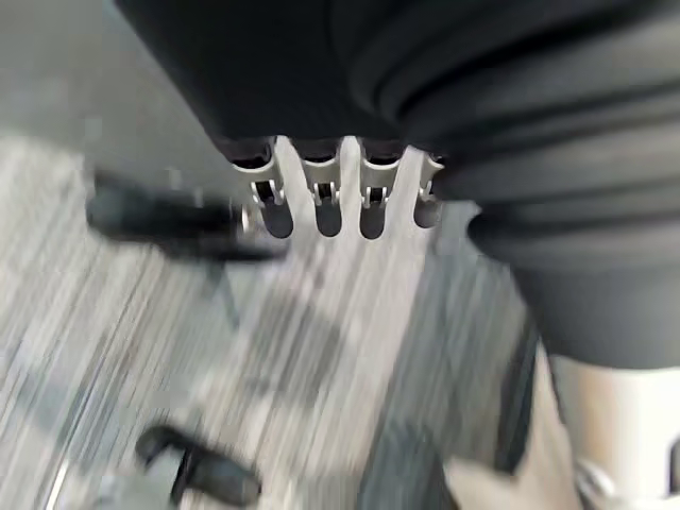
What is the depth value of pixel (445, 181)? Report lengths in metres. 0.066 metres
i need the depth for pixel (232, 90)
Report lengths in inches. 2.9 inches
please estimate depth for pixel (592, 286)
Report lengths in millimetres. 60 millimetres
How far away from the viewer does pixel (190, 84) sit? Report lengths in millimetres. 73 millimetres
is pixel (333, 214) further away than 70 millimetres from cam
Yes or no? yes
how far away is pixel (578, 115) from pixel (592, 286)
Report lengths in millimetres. 32 millimetres
